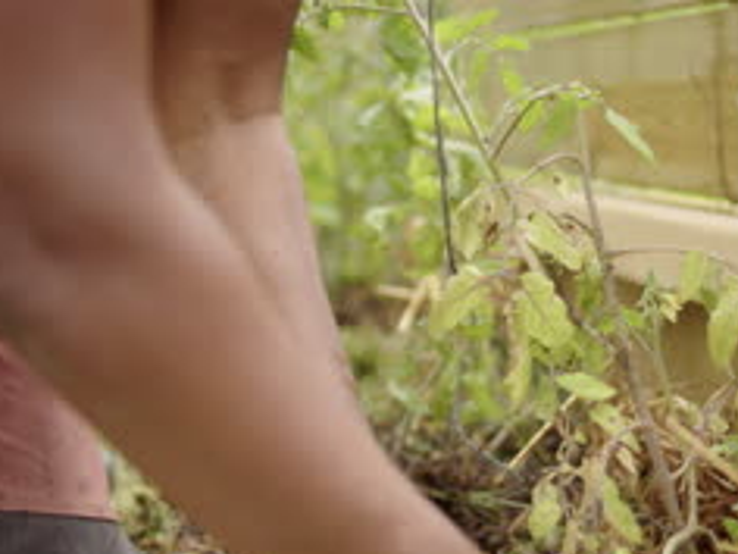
how far away is the plant stem seen at column 630, row 361 from the green leaf seen at column 730, row 323 -> 7 cm
Which object has the greater depth, the green leaf seen at column 730, row 323 or the surface at column 167, row 427? -> The green leaf seen at column 730, row 323
What's the range from the camera to the plant stem seen at column 630, row 361? -> 126 cm
quick q: the surface at column 82, row 530 under 85 cm from the cam? Reply YES or NO. -> NO
Between the surface at column 26, row 489 and the surface at column 198, row 286, which is further from where the shot was taken? -> The surface at column 26, row 489
How far is it from the surface at column 82, row 530 over to the surface at column 26, row 489? -> 4 cm
Calculate the distance from the surface at column 198, row 286 to the surface at column 167, row 427. -> 6 cm
